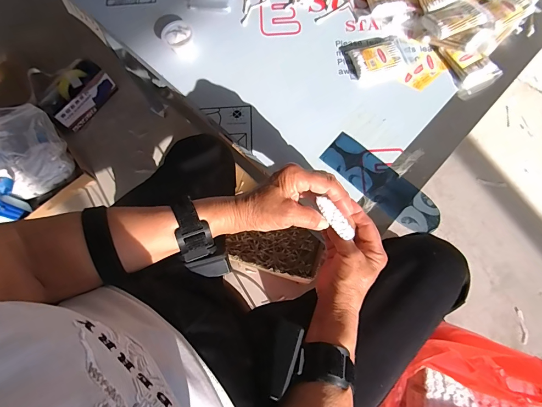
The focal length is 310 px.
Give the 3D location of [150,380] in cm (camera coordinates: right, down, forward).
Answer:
(-7.6, 11.1, 19.8)

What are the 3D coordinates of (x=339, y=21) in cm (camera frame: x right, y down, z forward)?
(11.8, -31.5, 54.7)

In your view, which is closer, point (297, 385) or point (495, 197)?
point (297, 385)

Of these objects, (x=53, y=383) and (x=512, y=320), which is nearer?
(x=53, y=383)

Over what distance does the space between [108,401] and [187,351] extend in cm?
10.9

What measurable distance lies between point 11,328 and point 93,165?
3.038ft

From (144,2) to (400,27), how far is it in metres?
0.46

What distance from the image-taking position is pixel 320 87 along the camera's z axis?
52.0 cm

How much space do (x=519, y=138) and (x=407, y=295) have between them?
881mm

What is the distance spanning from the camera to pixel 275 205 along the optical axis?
1.057ft

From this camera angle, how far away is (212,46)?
539 millimetres

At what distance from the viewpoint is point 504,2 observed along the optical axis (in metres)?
0.50

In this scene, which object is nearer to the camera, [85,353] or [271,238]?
[85,353]

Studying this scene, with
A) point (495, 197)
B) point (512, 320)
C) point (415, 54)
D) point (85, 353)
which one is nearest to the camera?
point (85, 353)

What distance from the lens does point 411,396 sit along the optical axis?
647 millimetres

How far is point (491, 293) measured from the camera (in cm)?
85.0

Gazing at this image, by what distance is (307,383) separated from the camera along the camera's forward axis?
29.7cm

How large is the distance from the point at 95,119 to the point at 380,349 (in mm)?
1058

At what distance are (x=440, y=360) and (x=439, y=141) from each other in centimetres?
36.6

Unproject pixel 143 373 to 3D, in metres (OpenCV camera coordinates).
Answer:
(-0.081, 0.107, 0.199)

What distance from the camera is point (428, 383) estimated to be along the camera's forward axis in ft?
1.98

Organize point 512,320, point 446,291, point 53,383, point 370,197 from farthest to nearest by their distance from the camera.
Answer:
point 512,320, point 370,197, point 446,291, point 53,383

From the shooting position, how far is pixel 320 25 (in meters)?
0.55
